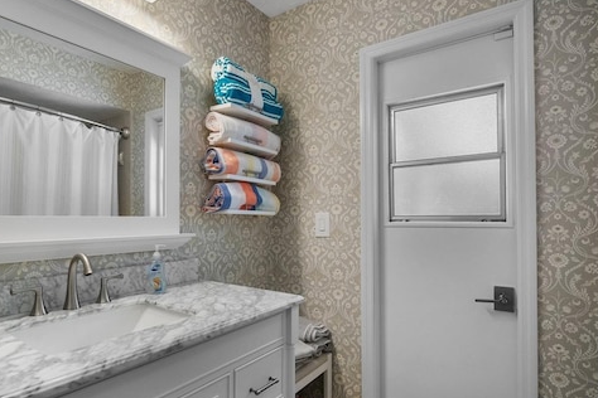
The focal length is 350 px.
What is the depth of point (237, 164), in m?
1.793
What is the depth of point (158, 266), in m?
1.494
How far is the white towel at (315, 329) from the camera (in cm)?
194.7
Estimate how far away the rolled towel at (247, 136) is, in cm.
178.1
